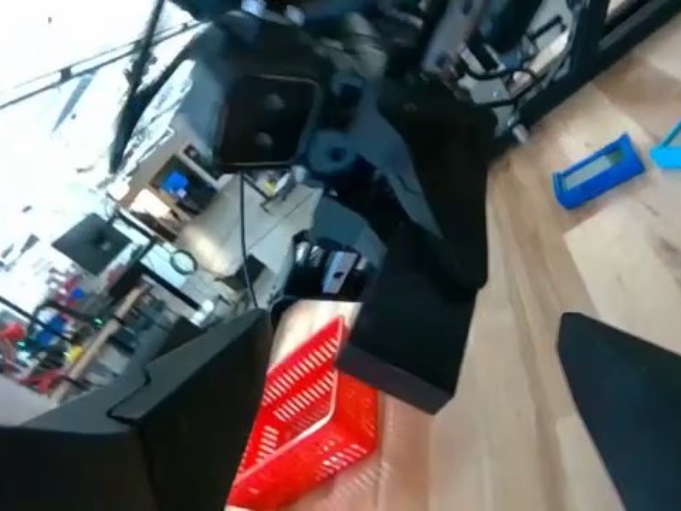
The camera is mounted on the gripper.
Of the spot at pixel 571,234 and the spot at pixel 91,168, which lies nearer to the camera? Use a full sentence.
In the depth comparison of the spot at pixel 571,234 and the spot at pixel 91,168, the closer one is the spot at pixel 571,234.
Which is closest to the camera between the spot at pixel 576,267 and the spot at pixel 101,239? Use a full sentence.
Looking at the spot at pixel 576,267 and the spot at pixel 101,239, what sits nearer the lens is the spot at pixel 576,267.
Find which of the spot at pixel 2,351 and the spot at pixel 637,371 lies farther from the camera. Use a full sentence.
Seen from the camera, of the spot at pixel 2,351 and the spot at pixel 637,371 the further one is the spot at pixel 2,351.
